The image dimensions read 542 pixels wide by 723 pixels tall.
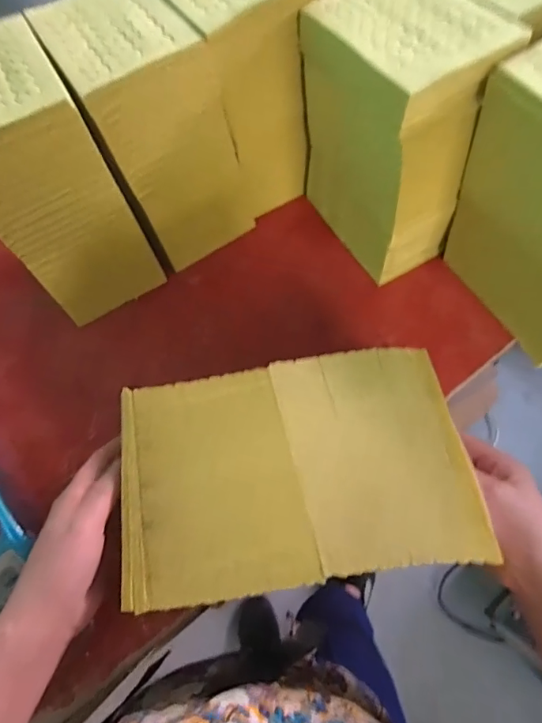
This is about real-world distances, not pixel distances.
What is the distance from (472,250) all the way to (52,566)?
0.47m

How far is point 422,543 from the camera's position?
1.053 ft

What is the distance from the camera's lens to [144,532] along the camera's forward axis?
0.34m

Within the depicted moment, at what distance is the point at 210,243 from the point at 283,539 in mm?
407

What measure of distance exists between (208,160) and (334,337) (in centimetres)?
23.9

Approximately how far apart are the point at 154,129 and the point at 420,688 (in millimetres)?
1313

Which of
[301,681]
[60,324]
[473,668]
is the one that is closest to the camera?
[301,681]

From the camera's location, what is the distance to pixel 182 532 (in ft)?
1.10

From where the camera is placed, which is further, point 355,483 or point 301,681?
point 301,681

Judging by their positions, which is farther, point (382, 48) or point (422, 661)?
point (422, 661)

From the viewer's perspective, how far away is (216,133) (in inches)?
17.68

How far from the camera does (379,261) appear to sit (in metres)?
0.50

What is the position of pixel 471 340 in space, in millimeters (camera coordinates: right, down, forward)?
(213, -23, 484)

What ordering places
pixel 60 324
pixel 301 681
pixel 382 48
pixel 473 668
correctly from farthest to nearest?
pixel 473 668, pixel 60 324, pixel 301 681, pixel 382 48

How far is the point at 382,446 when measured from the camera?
34.2cm

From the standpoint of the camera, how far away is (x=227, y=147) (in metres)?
0.47

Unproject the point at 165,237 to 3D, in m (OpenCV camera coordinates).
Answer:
(-0.131, -0.155, 0.555)

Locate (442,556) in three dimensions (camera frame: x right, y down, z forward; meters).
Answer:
(0.117, 0.133, 0.319)

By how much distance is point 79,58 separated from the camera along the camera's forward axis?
38.5cm

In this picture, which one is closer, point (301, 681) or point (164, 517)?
point (164, 517)

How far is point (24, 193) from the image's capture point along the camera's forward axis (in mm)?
396

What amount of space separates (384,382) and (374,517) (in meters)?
0.10

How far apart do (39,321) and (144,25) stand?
0.34m
